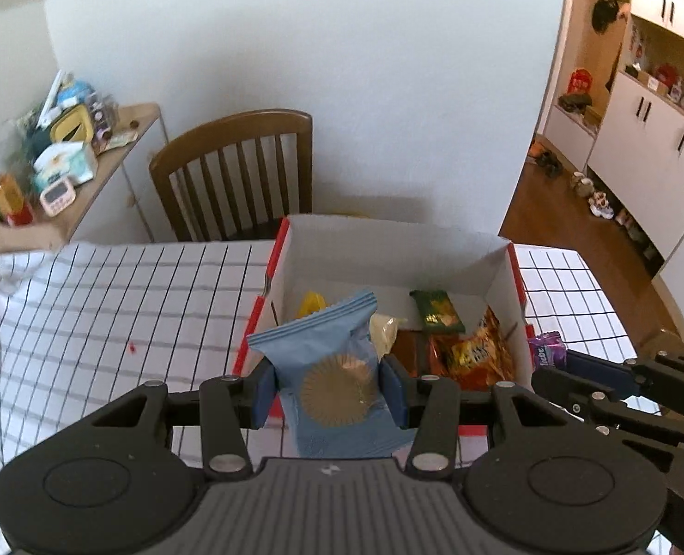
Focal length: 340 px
Prompt: Hey, which is nearer the camera, the blue snack packet seen at (333, 373) or the red box seen at (516, 276)? Use a full sentence.
Response: Comparing the blue snack packet seen at (333, 373) with the red box seen at (516, 276), the nearer to the camera is the blue snack packet.

Prompt: Tell me the distance from the camera to the surface at (51, 409). Measure in centimetres. Use a full sentence.
Response: Seen from the camera, the surface at (51, 409) lies at a depth of 31.4 cm.

Prompt: How far is the surface at (230, 234) from me, looking through this camera (centimetres)? Use a full sentence.
Response: The surface at (230, 234) appears at a camera distance of 101.0 cm.

Prompt: Where along the depth axis is the surface at (99, 382), counting from the camera (centimetres)? Tell me briefly.
Response: The surface at (99, 382) is at a depth of 35.2 cm.

Prompt: Distance of the surface at (191, 410) from the lens (centimetres)? Use a full sentence.
Response: In this image, the depth of the surface at (191, 410) is roughly 8.8 cm.

Prompt: Which has more distance from the camera: the surface at (342, 190) or the surface at (293, 6)? Use a full sentence.
Response: Ranking the surface at (293, 6) and the surface at (342, 190) by depth, the farther comes out as the surface at (342, 190).

Prompt: Depth of the surface at (620, 206) from the viewer (centimetres)? Use a full sentence.
Response: Along the camera's viewing axis, the surface at (620, 206) is 179.7 cm out.

